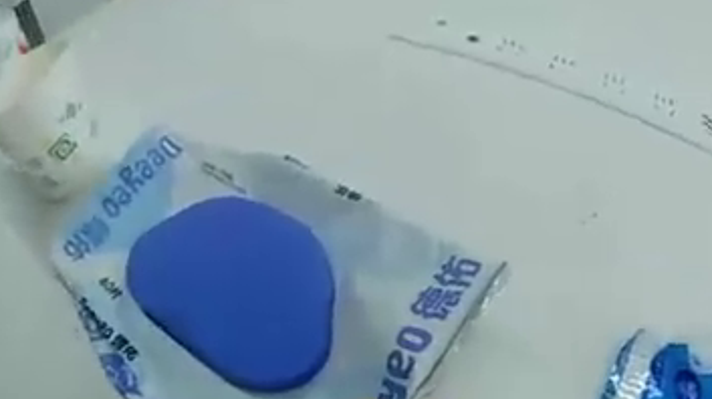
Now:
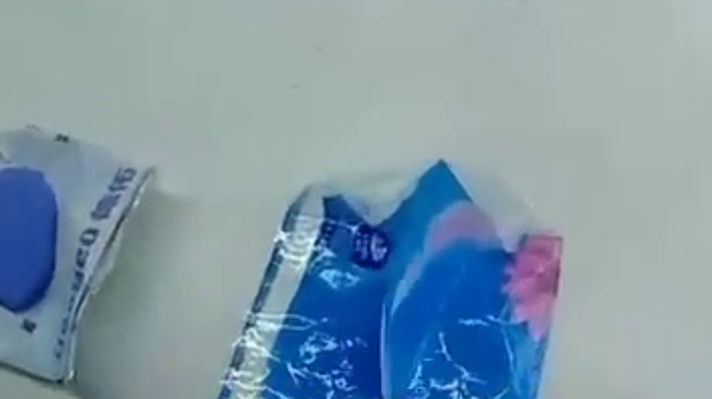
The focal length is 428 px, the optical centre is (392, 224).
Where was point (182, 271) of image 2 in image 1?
[509, 387]
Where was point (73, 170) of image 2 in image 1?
[365, 237]
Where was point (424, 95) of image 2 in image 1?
[703, 255]
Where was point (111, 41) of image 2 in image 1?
[367, 93]
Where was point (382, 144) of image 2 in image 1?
[680, 295]
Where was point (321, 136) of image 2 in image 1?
[634, 276]
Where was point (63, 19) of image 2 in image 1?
[283, 42]
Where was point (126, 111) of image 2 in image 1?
[410, 185]
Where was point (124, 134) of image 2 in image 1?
[413, 211]
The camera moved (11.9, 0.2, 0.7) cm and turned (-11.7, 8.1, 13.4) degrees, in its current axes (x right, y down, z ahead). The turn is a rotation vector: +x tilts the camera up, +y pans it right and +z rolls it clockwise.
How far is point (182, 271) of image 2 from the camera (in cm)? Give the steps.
In image 1: (509, 387)
Lens distortion: too large to triangulate
Depth: about 16.0 cm
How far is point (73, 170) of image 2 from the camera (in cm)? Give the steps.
In image 1: (365, 237)
Lens distortion: too large to triangulate
Depth: about 16.7 cm
